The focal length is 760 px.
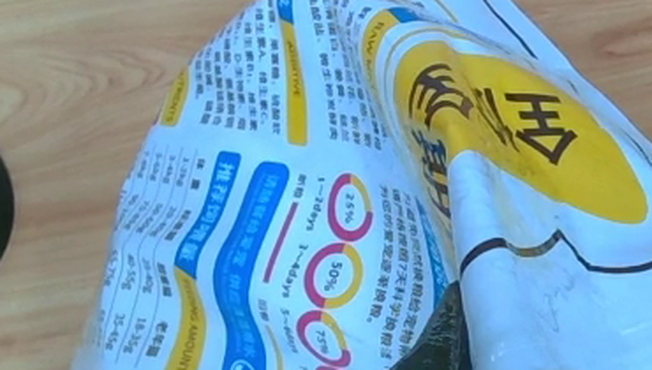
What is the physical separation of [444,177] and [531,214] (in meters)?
0.02

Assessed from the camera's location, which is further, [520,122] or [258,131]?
[258,131]

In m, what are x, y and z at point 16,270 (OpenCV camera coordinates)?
(-0.152, 0.044, 0.421)

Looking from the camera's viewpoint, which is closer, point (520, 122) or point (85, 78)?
point (520, 122)

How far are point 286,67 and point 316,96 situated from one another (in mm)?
14

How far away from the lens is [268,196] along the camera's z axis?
0.647ft

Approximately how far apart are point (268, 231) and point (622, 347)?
0.314ft

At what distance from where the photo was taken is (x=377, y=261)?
17.5cm

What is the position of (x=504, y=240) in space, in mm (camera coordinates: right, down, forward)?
(30, 9, 124)

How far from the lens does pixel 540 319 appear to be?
4.56 inches

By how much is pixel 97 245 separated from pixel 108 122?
0.07 m

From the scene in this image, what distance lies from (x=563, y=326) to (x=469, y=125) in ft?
0.15

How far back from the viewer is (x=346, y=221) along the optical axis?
18.4 centimetres

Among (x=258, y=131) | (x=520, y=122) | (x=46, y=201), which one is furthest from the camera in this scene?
(x=46, y=201)

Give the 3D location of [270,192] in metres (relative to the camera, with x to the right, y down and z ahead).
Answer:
(-0.013, 0.002, 0.197)

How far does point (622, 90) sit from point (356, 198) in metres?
0.27

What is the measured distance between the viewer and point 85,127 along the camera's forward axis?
1.415ft

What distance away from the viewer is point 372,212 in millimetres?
180

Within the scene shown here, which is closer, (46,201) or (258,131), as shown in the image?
(258,131)

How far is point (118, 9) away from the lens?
0.44 metres

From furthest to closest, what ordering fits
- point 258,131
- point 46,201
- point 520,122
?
point 46,201
point 258,131
point 520,122

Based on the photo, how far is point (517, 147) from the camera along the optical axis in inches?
6.08

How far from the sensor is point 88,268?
16.38 inches
